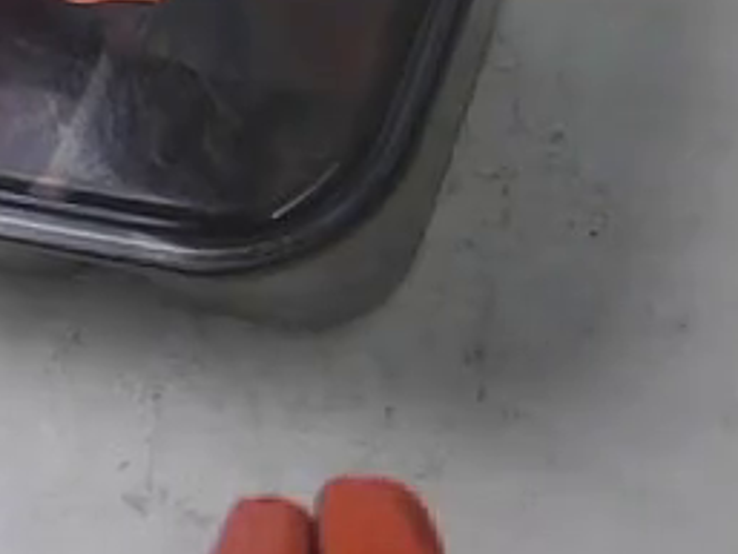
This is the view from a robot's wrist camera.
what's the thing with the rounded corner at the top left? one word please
container
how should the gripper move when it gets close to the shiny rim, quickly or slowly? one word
slowly
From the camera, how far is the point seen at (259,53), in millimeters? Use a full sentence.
The depth of the point seen at (259,53) is 313 mm.
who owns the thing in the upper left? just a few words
can't tell from the photo
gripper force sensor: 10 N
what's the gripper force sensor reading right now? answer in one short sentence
the gripper force sensor reads 10 N.
